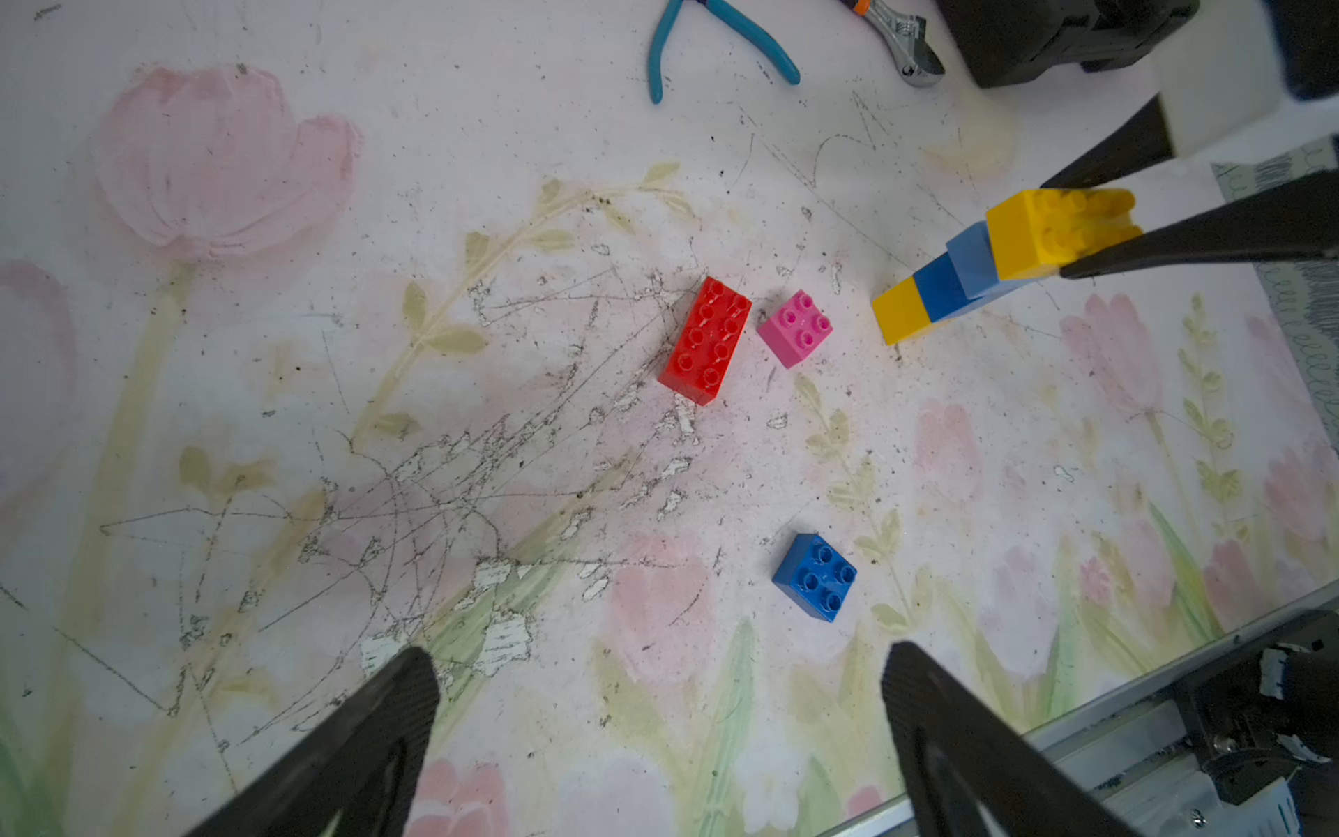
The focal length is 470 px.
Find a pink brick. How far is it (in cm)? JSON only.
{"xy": [797, 326], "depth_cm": 28.5}
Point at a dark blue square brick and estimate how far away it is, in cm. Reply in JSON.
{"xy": [816, 577], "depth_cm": 24.7}
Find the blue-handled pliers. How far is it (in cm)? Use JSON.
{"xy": [760, 33], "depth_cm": 34.4}
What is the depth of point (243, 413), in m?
0.21
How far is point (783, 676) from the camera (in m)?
0.26
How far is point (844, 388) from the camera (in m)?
0.31
